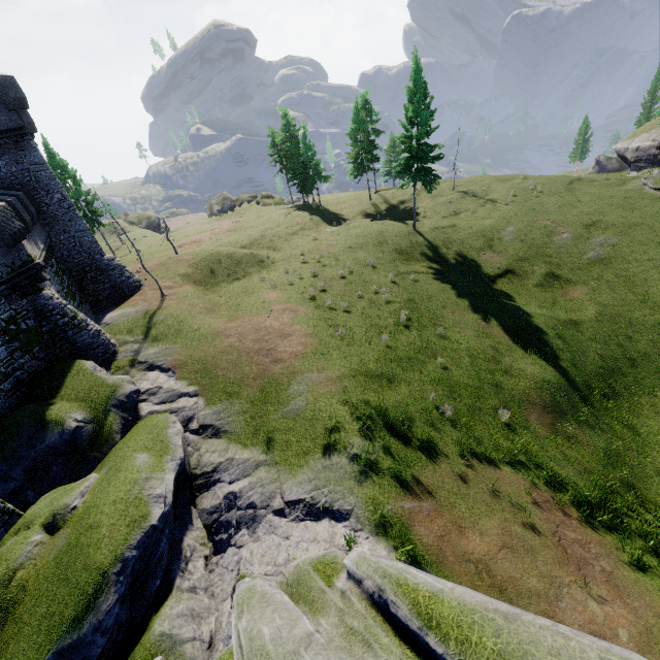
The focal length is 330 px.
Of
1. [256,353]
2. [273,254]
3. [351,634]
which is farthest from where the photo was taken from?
[273,254]

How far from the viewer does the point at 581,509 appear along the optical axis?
1352 cm

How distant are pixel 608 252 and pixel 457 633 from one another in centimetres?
3509

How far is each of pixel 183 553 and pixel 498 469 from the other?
13130mm

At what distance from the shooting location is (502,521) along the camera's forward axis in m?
11.9

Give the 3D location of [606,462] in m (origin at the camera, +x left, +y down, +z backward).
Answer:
(-13.95, 6.68, -16.62)

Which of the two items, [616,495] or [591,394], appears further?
[591,394]

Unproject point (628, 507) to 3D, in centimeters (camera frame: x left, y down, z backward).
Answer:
(-1307, 779, -1445)

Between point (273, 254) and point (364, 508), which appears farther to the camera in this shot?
point (273, 254)

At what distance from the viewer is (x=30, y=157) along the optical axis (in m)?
23.2

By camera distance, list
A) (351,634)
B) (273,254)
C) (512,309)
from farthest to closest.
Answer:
(273,254) > (512,309) > (351,634)

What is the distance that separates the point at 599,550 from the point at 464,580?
6002 mm

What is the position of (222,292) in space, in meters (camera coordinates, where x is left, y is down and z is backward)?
(9.55, -3.34, -29.25)

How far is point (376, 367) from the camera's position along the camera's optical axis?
18.2 m

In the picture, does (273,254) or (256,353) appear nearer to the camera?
(256,353)

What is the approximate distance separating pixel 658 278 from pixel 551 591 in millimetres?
26356

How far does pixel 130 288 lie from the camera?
93.8 ft

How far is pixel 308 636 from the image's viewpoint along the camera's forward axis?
15.1 ft

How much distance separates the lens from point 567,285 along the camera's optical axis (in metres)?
27.5

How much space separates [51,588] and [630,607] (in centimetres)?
1706

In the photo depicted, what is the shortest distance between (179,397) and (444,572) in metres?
15.1

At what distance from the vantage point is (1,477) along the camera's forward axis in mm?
15531

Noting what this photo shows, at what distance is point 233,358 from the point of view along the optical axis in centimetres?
1997
